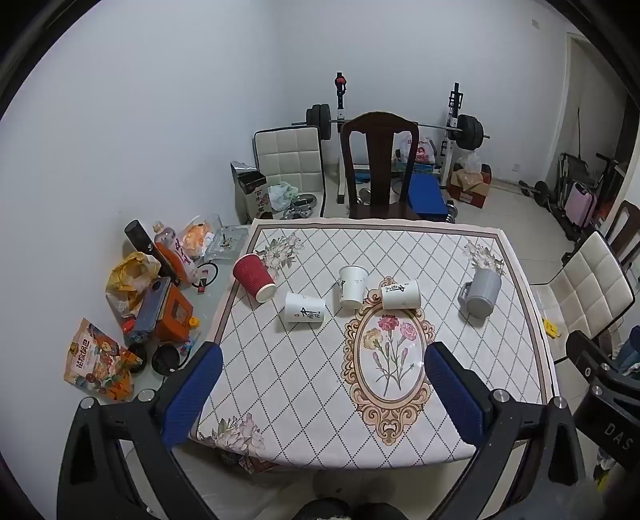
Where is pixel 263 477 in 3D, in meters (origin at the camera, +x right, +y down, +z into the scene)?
(-0.181, 0.644, 0.550)

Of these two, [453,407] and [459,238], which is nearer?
[453,407]

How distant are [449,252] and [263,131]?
4.013ft

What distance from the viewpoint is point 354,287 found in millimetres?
560

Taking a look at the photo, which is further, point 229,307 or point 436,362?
point 229,307

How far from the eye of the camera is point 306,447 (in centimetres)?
39.0

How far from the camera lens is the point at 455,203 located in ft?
6.559

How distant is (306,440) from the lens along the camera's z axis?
1.313 ft

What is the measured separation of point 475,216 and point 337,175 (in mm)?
1430

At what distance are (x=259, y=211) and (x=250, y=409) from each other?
3.302ft

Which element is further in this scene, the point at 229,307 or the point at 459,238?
the point at 459,238

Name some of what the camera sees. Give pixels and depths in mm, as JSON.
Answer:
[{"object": "grey mug", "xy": [482, 293], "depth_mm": 490}, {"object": "red ribbed paper cup", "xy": [253, 276], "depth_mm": 594}, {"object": "dark wooden chair", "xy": [378, 168], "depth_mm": 1229}, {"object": "patterned tablecloth", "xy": [303, 384], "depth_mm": 480}]

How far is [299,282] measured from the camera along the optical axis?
0.656 m

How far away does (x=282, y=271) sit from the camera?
0.685m

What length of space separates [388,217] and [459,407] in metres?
1.352

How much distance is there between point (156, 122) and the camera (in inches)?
21.42

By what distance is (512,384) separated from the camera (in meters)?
0.400

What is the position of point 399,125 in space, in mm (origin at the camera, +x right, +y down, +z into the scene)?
(404, -750, 1067)
